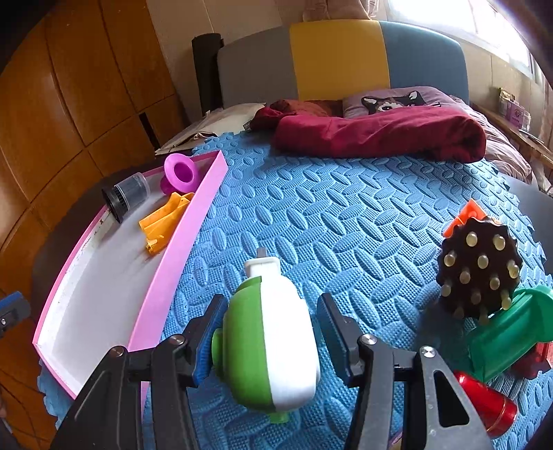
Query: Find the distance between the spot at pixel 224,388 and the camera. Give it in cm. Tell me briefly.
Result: The spot at pixel 224,388 has a depth from the camera of 10.1cm.
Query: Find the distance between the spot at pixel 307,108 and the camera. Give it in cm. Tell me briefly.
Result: The spot at pixel 307,108 has a depth from the camera of 48.0cm.
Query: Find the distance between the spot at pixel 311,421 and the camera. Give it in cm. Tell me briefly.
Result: The spot at pixel 311,421 has a depth from the camera of 8.0cm.
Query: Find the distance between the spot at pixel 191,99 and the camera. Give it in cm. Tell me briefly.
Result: The spot at pixel 191,99 has a depth from the camera of 111.5cm.
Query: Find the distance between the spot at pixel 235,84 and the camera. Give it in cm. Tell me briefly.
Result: The spot at pixel 235,84 has a depth from the camera of 76.3cm.
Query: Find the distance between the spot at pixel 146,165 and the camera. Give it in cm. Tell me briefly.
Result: The spot at pixel 146,165 has a depth from the camera of 48.6cm.
